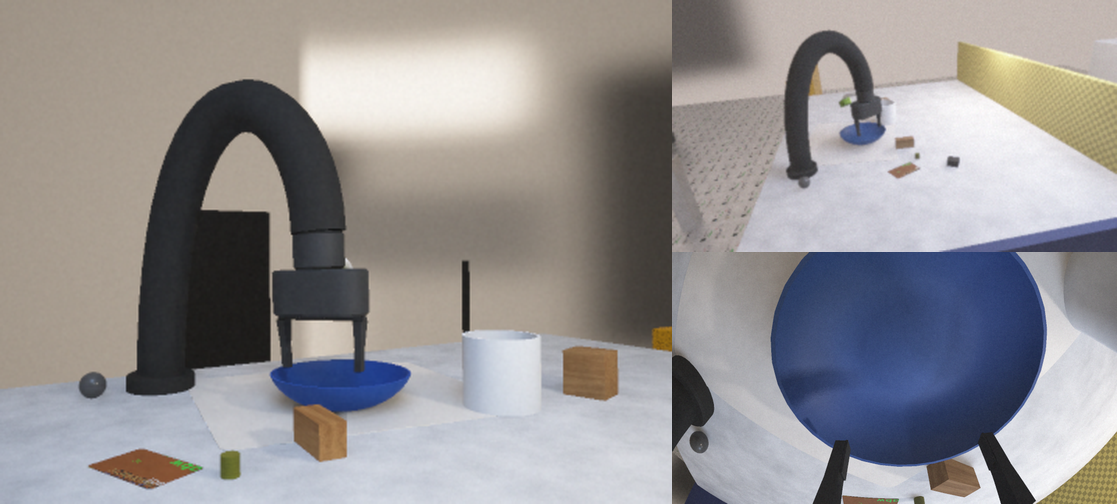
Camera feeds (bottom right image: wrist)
which direction should the robot hand go, and how much, to face the ball straight on
Measure in millimetres.
Answer:
left: 280 mm, then down: 63 mm
What's the left-right separation from the fingertips to the block? Measure in millimetres.
Answer:
right: 47 mm
To line the tool tip up with the block, do you move up or down in the image?
Answer:
down
What advance is still needed to bring the fingertips level with the block? Measure in millimetres.
Answer:
approximately 19 mm
What is the distance between the camera and the ball? Measure in millimetres.
Answer:
approximately 159 mm
